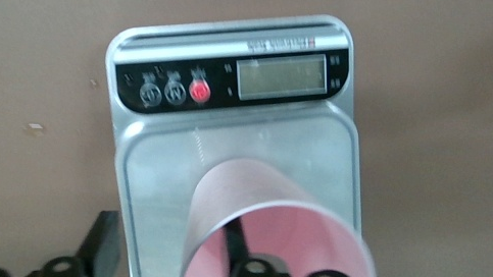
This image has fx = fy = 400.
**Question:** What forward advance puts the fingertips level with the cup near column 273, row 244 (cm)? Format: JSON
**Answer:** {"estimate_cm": 5.7}

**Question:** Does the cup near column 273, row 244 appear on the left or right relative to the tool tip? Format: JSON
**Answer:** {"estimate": "right"}

